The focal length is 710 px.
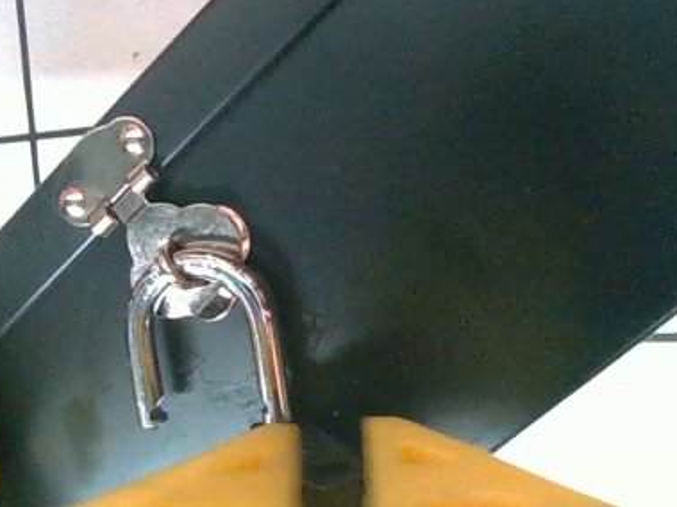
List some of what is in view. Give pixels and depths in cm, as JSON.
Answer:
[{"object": "silver hasp", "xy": [111, 175], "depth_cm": 11.9}]

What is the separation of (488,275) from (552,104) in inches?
1.12

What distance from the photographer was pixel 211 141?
0.116 meters

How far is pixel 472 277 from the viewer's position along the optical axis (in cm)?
11.4

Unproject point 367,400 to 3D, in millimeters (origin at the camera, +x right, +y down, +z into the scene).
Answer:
(5, 24, 120)

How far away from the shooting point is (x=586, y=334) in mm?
113

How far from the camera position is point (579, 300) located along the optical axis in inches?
4.40

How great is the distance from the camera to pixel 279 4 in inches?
4.30

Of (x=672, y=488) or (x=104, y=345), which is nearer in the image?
(x=104, y=345)

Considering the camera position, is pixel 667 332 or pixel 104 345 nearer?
pixel 104 345

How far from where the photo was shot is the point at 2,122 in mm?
327

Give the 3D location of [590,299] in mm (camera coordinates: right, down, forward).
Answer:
(39, 7, 111)

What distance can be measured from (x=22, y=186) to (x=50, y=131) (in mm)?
31

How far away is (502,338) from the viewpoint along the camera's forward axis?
115 mm

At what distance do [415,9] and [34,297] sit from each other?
8.4cm

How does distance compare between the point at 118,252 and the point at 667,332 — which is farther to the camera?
the point at 667,332

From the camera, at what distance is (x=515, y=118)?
108mm

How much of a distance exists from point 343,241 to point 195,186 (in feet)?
0.088
